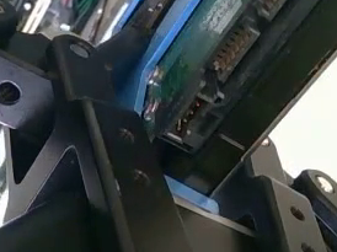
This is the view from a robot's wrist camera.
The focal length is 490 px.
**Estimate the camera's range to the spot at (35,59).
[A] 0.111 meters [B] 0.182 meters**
A

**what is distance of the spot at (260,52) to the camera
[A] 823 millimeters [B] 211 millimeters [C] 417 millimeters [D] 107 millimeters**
D

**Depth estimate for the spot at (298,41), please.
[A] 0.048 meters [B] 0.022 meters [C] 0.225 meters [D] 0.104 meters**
D

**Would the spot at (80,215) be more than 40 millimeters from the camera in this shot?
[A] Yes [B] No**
A

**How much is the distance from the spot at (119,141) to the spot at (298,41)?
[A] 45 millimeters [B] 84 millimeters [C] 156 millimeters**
A

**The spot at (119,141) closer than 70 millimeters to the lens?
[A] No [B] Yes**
A

